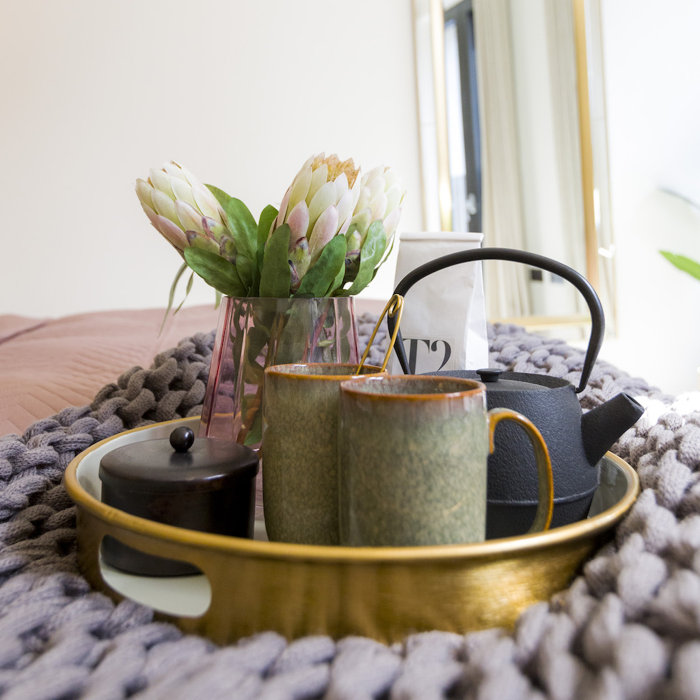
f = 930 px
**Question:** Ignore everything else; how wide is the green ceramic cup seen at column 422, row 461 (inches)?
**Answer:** 3.6 in

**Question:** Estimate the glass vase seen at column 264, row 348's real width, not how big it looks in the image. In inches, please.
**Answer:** 4.4 in

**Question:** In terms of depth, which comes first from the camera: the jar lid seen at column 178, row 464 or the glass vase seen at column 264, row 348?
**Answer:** the jar lid

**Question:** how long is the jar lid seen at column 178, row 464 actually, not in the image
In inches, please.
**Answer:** 3.9 in

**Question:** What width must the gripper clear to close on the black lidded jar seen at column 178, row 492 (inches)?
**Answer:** 3.3 in

